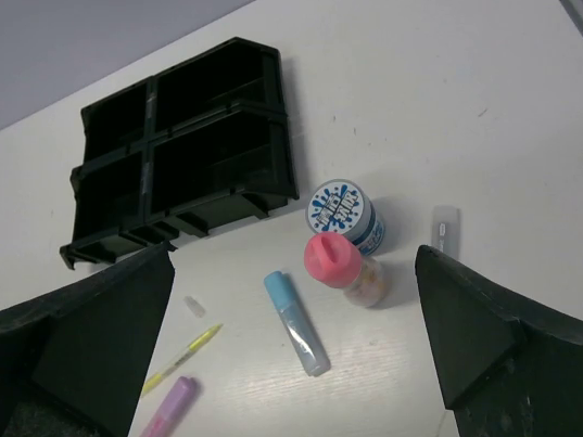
What's the distance to the point at [402, 342] from the camera position? Use a full sentence.
=> The point at [402, 342] lies at roughly 16.3 inches from the camera.
how far away is the point at [167, 75] from the camera in this shot
Use a full sentence.
=> As far as I can tell, the point at [167, 75] is 23.5 inches from the camera.
Is it more than 30 inches from the camera to the point at [425, 390]?
=> nope
Can you tell how far the point at [570, 321] is from the camera? Use a full sentence.
=> The depth at the point at [570, 321] is 3.3 inches.
what is distance of the point at [47, 380] to the camera
Use a full sentence.
=> Along the camera's viewing axis, the point at [47, 380] is 3.3 inches out.
